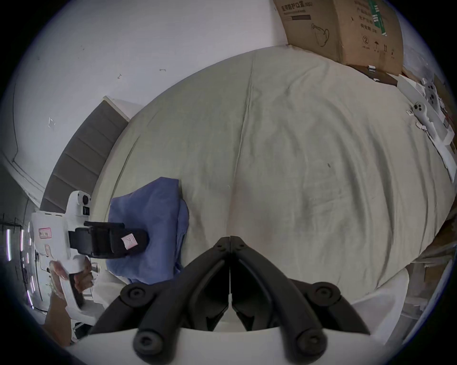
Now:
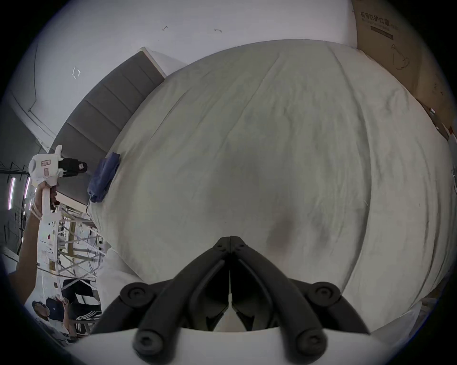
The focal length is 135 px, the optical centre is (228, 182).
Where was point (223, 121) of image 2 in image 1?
[154, 159]
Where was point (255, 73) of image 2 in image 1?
[180, 110]
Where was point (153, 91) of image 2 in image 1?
[120, 136]
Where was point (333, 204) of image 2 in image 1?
[205, 195]
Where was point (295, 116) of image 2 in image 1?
[192, 140]
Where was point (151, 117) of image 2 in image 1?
[118, 163]
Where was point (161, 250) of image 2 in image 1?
hidden
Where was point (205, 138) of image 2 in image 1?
[145, 173]
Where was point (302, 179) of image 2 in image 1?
[187, 184]
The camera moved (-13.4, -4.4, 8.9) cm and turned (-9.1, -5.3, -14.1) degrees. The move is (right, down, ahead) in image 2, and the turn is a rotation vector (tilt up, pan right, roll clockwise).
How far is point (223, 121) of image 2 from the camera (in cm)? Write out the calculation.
Same point in image 1: (154, 159)
Lens distortion: too large to triangulate
Depth ~ 24.3 cm
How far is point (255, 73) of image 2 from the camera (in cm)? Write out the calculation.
Same point in image 1: (180, 110)
Lens distortion: too large to triangulate
Depth ~ 29.7 cm
